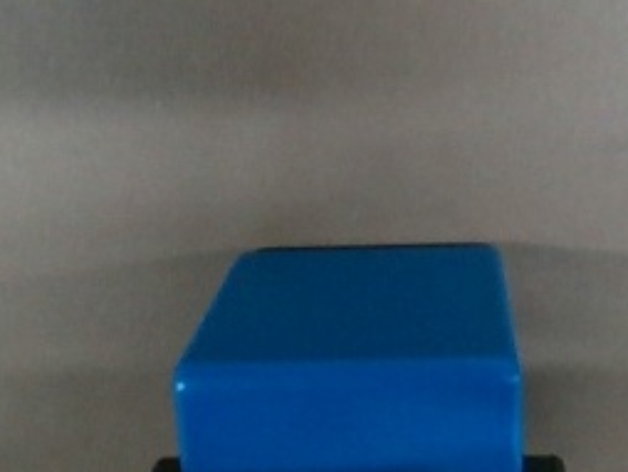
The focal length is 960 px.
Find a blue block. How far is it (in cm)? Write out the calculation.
Position in the image: (347, 381)
Edge pixels: (182, 451), (523, 444)
Apparent size = √((523 - 182)² + (451 - 444)²) = 341 px
Physical size ≈ 4.9 cm
Depth = focal length · physical size / apparent size = 960 · 4.9 / 341 = 13.8 cm
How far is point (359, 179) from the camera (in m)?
0.174
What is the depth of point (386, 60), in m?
0.168
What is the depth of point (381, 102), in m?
0.170
